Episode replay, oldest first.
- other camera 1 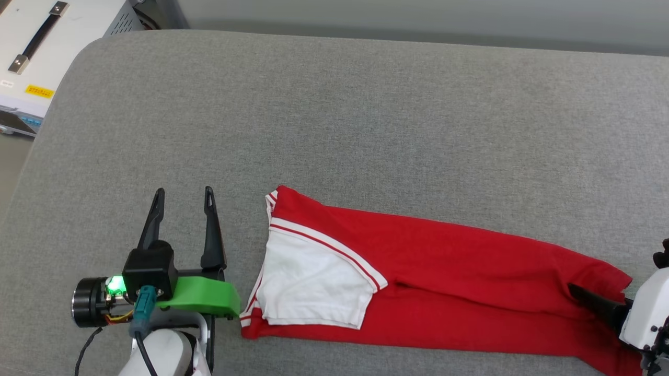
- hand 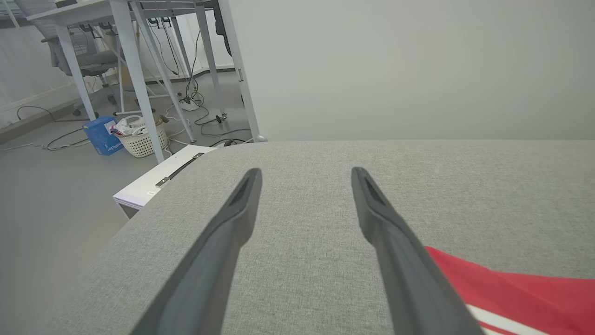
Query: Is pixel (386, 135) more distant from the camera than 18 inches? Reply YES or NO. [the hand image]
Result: YES
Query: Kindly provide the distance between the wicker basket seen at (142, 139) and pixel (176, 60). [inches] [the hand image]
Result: 59.3
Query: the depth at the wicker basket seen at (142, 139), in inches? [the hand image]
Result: 49.7
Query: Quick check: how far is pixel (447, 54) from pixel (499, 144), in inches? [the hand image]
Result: 9.6
